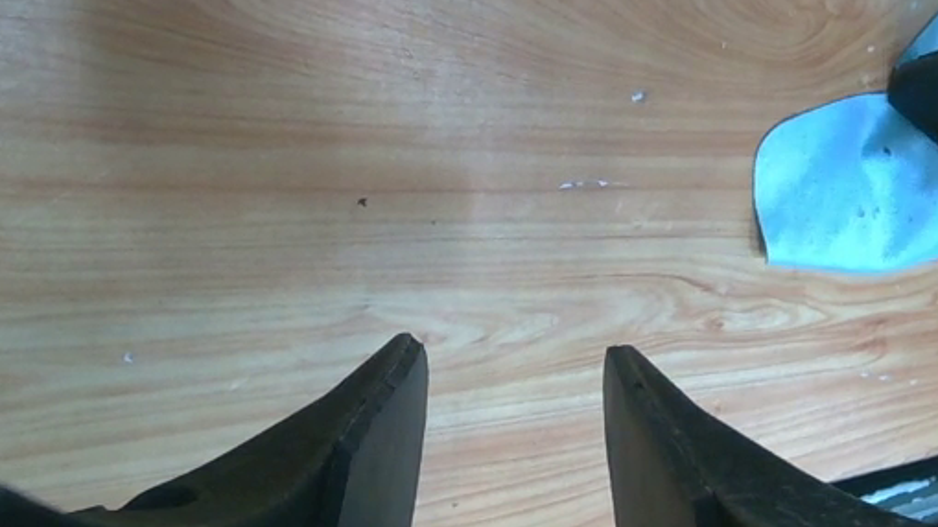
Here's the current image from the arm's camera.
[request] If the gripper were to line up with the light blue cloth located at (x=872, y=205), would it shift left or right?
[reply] right
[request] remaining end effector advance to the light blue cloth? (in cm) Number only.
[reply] 7.8
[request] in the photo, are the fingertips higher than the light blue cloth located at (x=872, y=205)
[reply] no
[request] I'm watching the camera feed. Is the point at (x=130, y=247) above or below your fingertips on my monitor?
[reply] above
